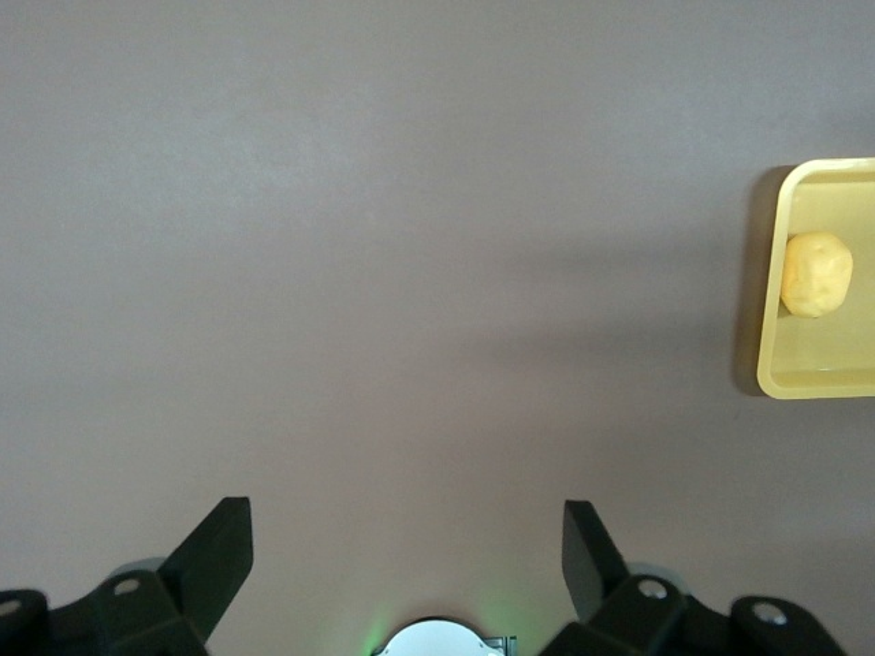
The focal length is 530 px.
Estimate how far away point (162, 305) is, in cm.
58.9
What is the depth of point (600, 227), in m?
0.571
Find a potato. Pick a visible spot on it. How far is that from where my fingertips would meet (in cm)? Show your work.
Where the fingertips would meet: at (408, 534), depth ≈ 16.4 cm
Potato: at (818, 263), depth ≈ 55.3 cm
Ahead = object depth − fingertip depth = 55.3 − 16.4 = 38.9 cm
Right of the fingertips ≈ 40.7 cm
Down from the fingertips ≈ -13.7 cm
Total distance = √(ahead² + right² + down²) = √(38.9² + 40.7² + (-13.7)²) = 57.9 cm
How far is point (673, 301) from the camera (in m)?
0.592
